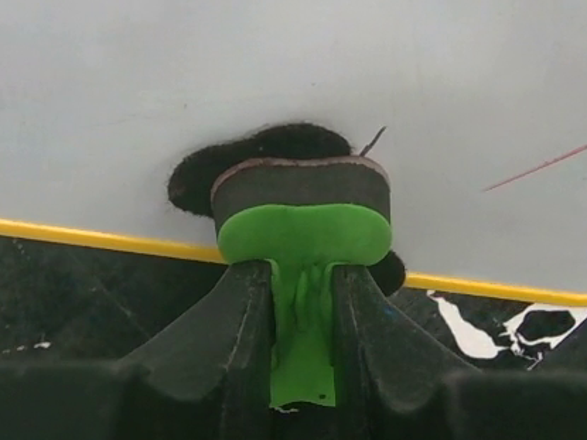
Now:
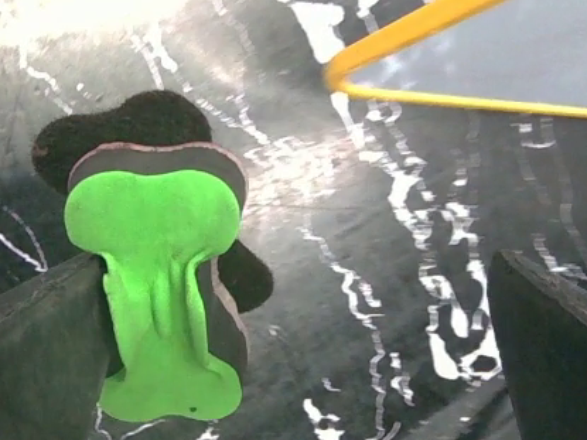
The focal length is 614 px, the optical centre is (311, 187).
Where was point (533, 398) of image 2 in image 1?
on the gripper
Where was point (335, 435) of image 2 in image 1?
out of view
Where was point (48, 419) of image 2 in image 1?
on the gripper
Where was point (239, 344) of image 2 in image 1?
moved
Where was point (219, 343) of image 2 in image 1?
moved
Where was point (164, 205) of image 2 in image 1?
moved
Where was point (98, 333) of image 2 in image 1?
on the gripper
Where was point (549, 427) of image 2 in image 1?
on the gripper
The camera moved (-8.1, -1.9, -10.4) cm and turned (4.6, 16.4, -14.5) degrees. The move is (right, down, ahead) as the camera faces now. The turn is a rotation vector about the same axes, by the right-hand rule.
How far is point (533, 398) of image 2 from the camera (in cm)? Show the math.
Match in image 1: it moves with the camera, so can't triangulate
Estimated depth ≈ 11.7 cm
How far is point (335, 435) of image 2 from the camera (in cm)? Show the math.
Match in image 1: out of view, so can't triangulate
Estimated depth ≈ 26.4 cm
